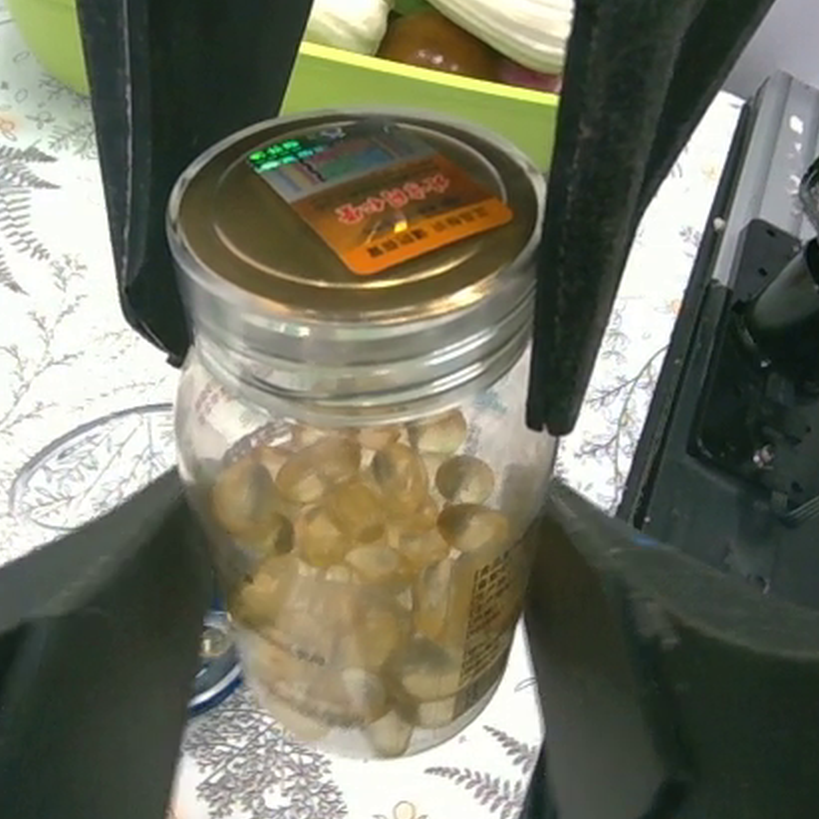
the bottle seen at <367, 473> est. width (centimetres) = 4.2
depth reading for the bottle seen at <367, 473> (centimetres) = 8.3
